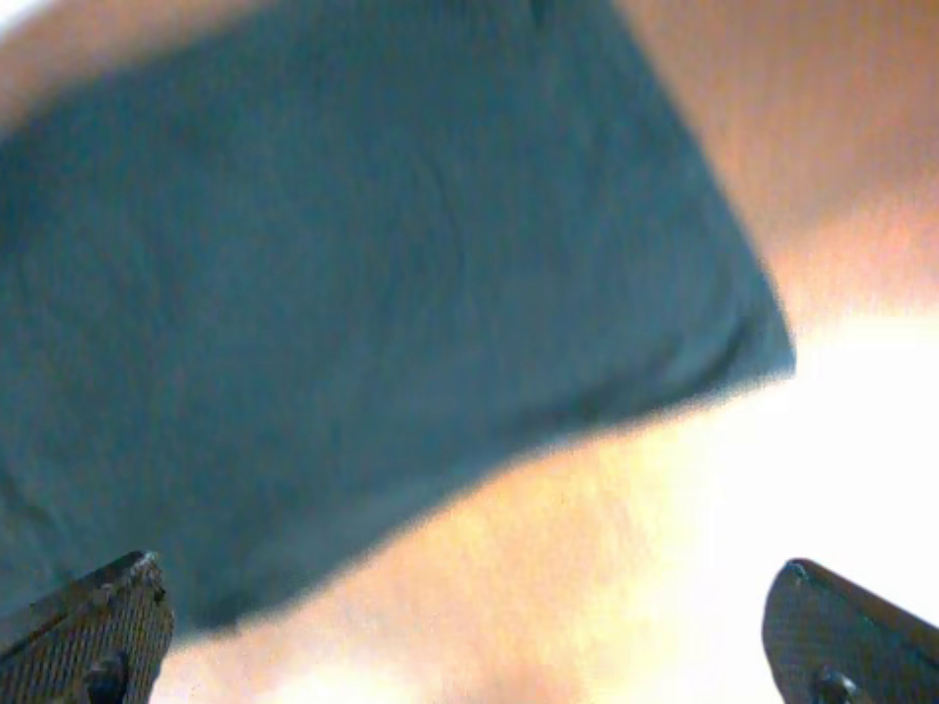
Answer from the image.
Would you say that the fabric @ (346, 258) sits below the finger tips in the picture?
No.
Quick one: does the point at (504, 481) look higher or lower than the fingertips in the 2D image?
The point at (504, 481) is higher in the 2D image.
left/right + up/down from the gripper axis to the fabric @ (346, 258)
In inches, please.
It's 3.4 inches left and 2.1 inches down in the gripper's frame.
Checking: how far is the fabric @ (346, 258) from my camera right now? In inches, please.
Maybe 17.7 inches.
